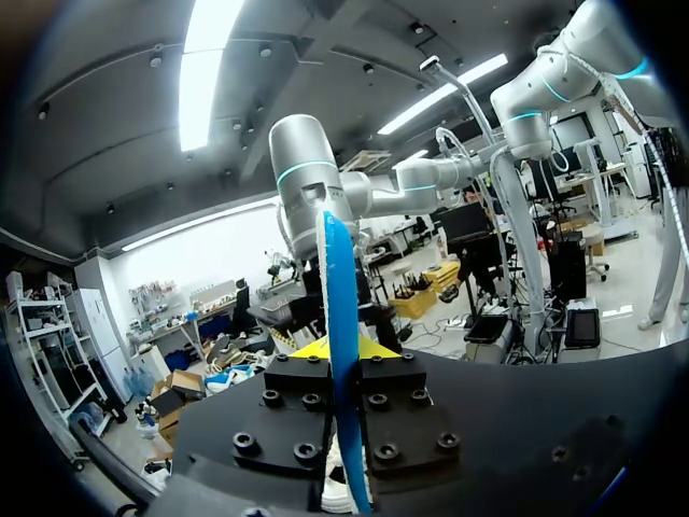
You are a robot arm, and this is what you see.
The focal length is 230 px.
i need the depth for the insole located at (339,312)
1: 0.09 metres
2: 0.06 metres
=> 1
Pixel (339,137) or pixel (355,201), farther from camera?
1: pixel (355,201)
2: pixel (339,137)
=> 2
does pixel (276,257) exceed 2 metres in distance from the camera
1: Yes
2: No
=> 1
